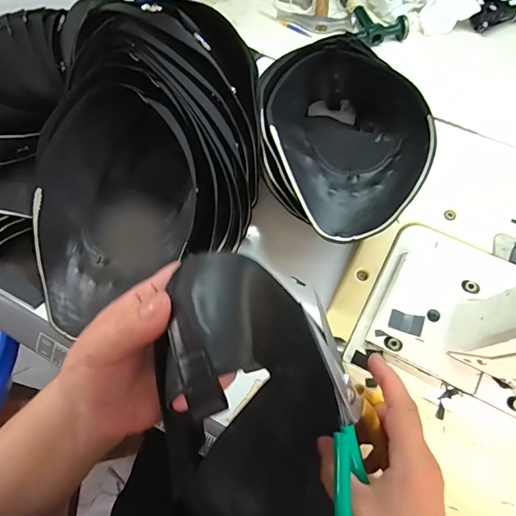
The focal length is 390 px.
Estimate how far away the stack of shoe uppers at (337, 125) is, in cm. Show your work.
Opposite edges: (347, 33), (347, 242)
Actual size ≈ 23.0 cm
Apparent size = 242 − 33 = 209 px
Depth = focal length × actual size / apparent size = 390 × 23.0 / 209 = 42.9 cm
